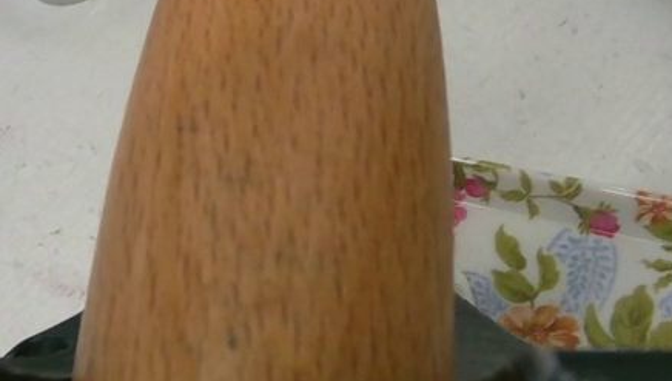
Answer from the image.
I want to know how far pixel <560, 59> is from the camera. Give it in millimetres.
260 millimetres

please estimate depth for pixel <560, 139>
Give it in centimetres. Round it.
25 centimetres

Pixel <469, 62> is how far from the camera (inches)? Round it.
11 inches

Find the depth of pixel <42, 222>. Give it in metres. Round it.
0.27 metres

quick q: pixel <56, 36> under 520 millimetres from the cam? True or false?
true

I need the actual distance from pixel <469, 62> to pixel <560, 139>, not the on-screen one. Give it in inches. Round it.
2 inches

